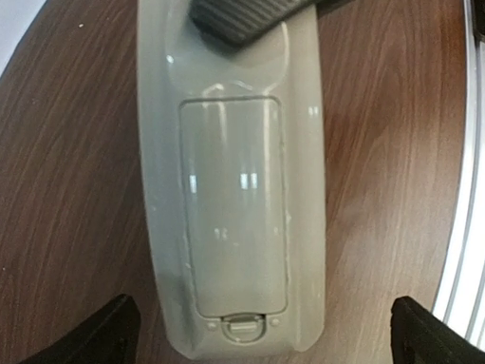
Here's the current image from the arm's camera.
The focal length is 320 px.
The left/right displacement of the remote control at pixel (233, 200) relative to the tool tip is 0.7 centimetres to the left.
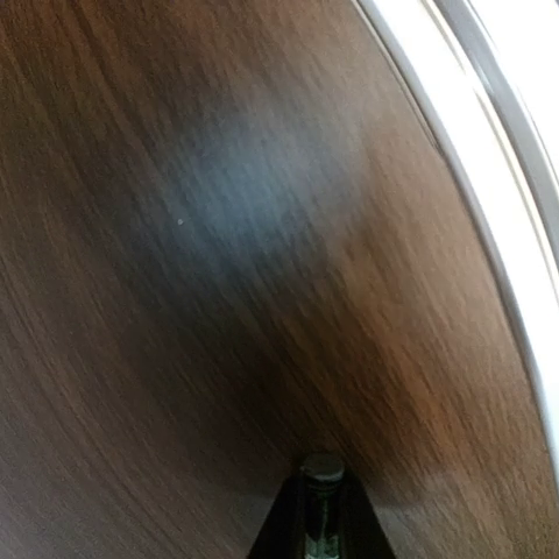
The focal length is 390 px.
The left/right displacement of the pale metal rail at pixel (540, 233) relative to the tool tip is 4.4 centimetres to the right.
